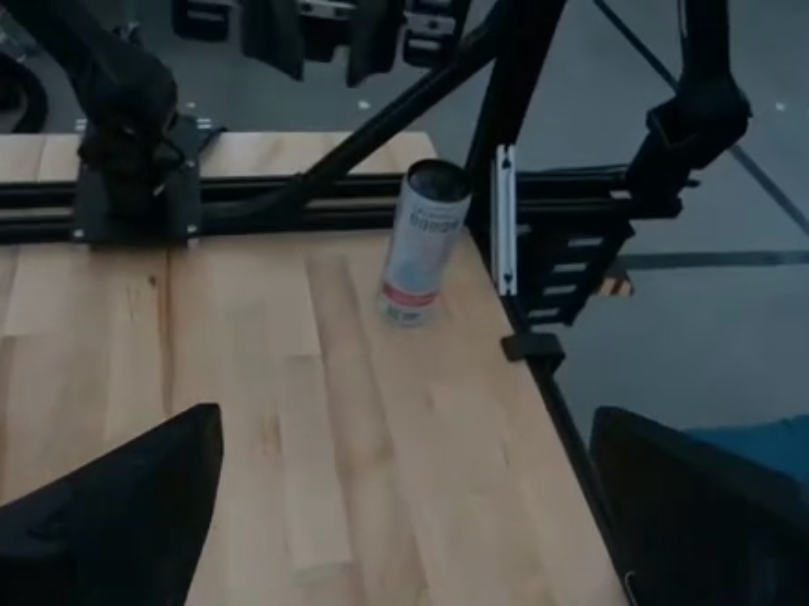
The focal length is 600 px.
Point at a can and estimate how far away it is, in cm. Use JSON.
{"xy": [434, 184], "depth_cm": 48.3}
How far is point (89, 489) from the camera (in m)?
0.07
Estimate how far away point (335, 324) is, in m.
0.58
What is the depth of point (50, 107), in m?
2.21
